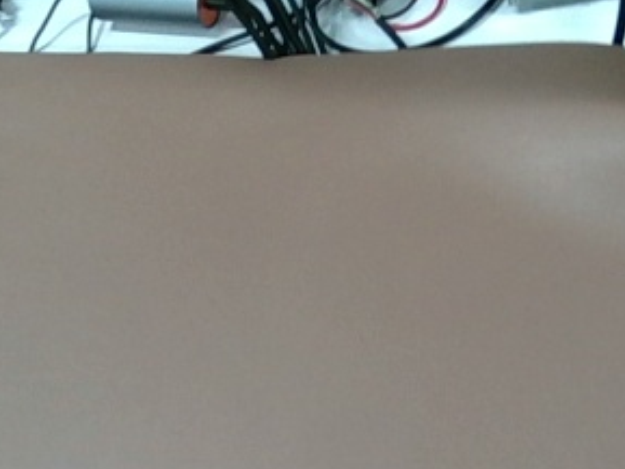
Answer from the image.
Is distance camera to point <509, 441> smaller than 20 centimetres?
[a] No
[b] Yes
a
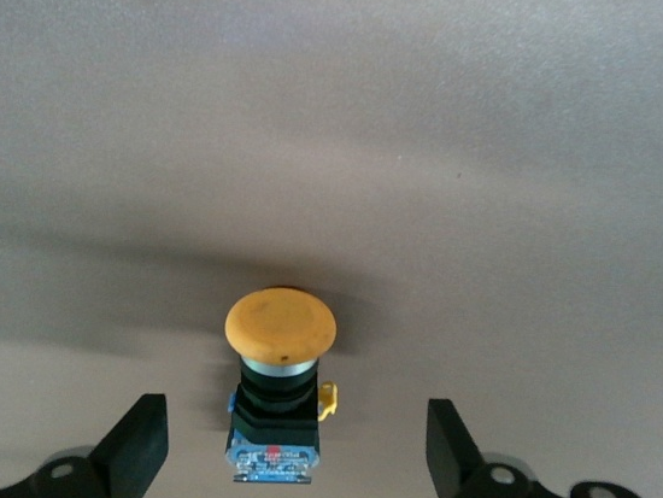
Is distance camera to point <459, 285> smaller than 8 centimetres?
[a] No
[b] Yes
a
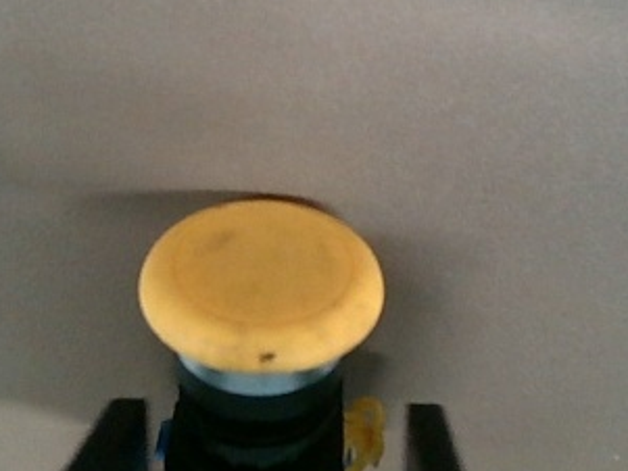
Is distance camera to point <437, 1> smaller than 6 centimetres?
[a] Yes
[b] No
b
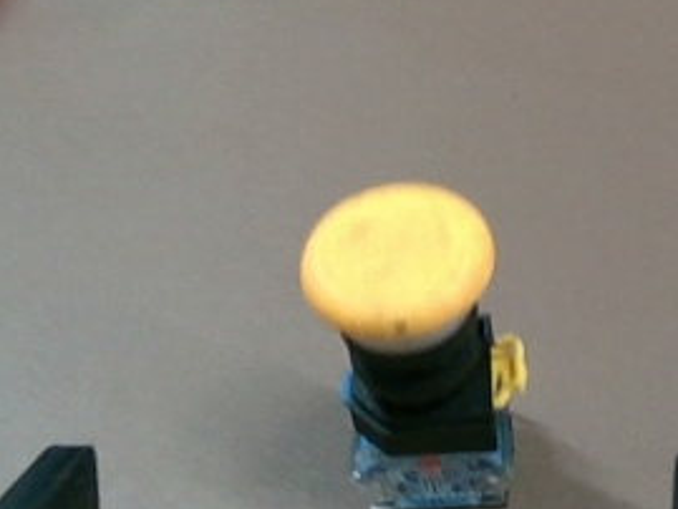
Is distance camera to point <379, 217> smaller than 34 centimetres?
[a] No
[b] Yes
b
